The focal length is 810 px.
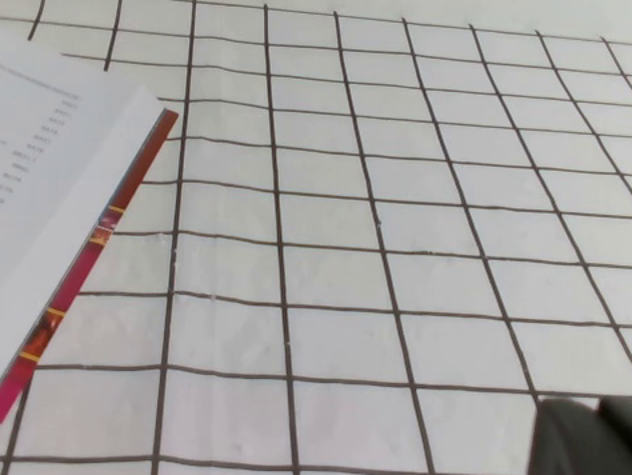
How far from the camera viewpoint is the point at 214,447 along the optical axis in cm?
27.7

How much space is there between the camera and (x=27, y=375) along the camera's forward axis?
0.28m

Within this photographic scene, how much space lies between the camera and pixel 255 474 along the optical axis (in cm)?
27.2

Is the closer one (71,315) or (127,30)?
(71,315)

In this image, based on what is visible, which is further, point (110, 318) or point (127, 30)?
point (127, 30)

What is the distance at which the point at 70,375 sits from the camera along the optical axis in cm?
28.8

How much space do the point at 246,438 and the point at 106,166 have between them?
0.16m

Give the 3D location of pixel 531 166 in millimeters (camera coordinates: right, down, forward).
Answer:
(118, -39, 454)

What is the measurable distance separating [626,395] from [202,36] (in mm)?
320

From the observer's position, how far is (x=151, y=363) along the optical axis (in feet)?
0.98

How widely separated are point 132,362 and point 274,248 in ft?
0.30

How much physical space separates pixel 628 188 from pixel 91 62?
30.7cm

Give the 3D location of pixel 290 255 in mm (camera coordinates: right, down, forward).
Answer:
(-12, 8, 360)

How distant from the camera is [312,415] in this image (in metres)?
0.30

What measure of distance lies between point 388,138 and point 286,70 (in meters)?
0.08

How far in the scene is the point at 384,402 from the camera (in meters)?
0.31

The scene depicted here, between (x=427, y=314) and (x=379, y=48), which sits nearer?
(x=427, y=314)

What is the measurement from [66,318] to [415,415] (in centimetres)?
13.8

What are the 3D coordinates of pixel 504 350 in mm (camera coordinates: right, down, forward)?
(78, 47, 341)

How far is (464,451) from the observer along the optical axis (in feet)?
0.98

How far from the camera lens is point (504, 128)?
0.48 metres
